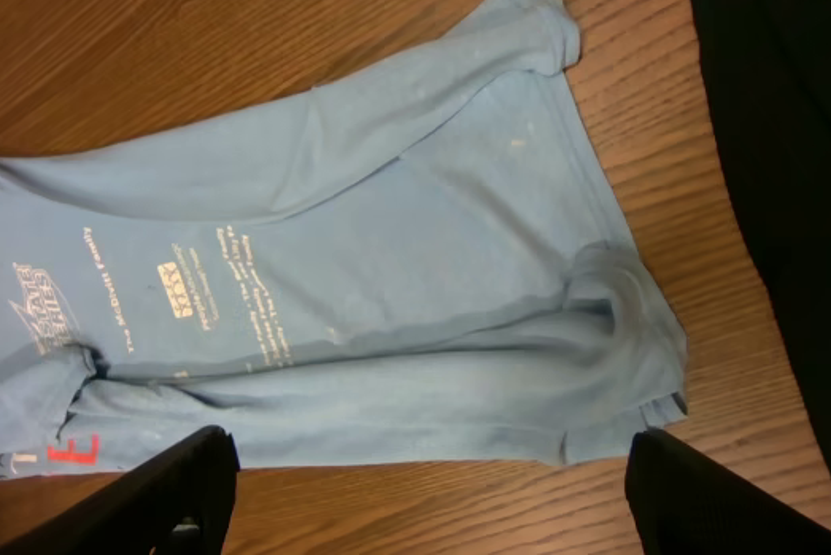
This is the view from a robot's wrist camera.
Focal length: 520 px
As the gripper's camera sees it, which way, up or down, to aim at the black cloth @ column 822, row 51?
up

How far am I from the fabric @ column 328, row 271, measured at the fingertips?
roughly 10.1 inches

Left or right: which way must the jaws travel to line up with the black cloth @ column 822, row 51?
right

